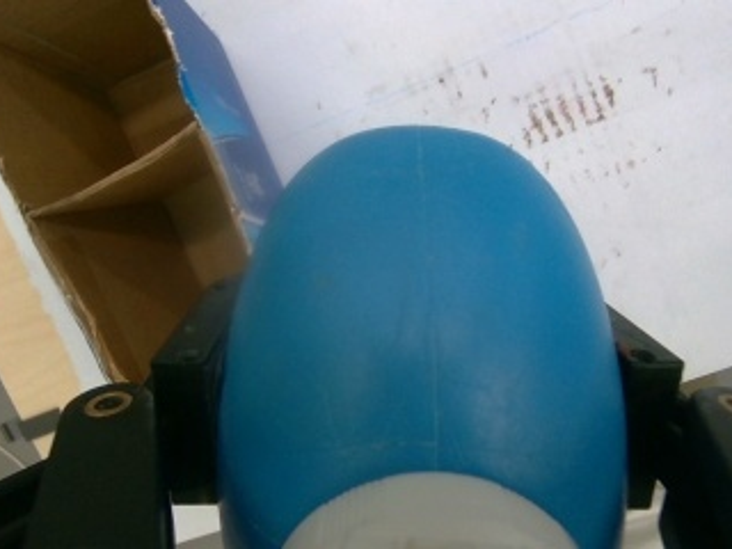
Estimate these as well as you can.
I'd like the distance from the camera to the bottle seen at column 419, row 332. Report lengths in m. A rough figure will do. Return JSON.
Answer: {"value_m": 0.07}
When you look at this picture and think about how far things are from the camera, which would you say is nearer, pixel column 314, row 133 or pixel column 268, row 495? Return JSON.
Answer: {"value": "pixel column 268, row 495"}
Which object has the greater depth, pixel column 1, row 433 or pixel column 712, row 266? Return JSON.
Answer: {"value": "pixel column 1, row 433"}
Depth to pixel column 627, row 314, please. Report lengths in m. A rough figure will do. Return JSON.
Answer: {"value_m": 0.41}
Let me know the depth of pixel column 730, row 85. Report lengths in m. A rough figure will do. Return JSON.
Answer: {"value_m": 0.39}
